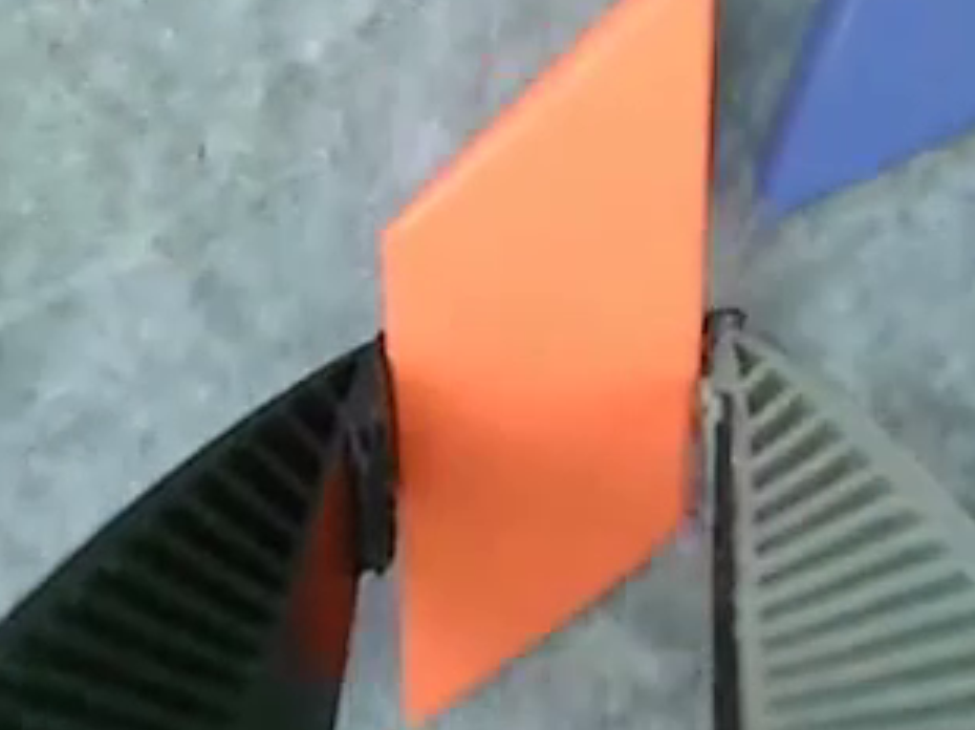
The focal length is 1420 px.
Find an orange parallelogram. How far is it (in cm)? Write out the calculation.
Position in the image: (545, 265)
Endpoints: (385, 318), (699, 330)
Span in the image = sqrt((699 - 385)^2 + (330 - 318)^2) = 314 px
Actual span ≈ 2.4 cm
Depth = focal length * actual span / span in the image = 1420 * 2.4 / 314 = 10.9 cm
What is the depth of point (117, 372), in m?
0.117
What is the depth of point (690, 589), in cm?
12.2
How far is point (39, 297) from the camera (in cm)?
11.4
